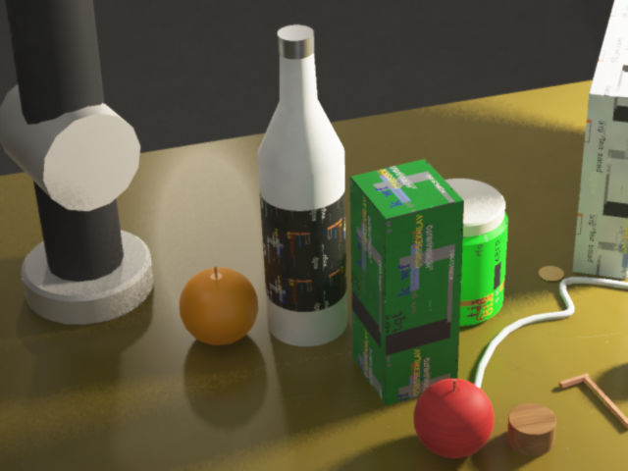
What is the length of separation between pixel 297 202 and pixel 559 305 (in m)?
0.297

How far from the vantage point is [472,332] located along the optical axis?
126.3 centimetres

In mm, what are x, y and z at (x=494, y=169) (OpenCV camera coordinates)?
(201, -74, 1506)

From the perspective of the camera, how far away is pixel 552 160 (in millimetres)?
1518

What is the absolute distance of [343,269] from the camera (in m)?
1.234

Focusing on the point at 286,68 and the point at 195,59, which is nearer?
the point at 286,68

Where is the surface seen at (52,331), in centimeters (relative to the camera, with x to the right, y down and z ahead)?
(-24.9, 9.1, 128.4)

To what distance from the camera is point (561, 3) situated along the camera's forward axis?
3.559 meters

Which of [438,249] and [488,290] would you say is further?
[488,290]

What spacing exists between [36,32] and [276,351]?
14.14 inches

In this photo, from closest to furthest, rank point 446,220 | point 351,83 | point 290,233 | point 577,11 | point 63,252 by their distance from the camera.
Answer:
point 446,220 → point 290,233 → point 63,252 → point 351,83 → point 577,11

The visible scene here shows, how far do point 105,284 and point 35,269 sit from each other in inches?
3.01

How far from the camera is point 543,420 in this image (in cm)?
112.3

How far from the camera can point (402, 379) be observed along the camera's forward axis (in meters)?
1.170

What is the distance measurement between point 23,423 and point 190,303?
181mm

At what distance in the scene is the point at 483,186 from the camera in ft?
4.120

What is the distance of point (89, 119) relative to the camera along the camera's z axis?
46.69 inches
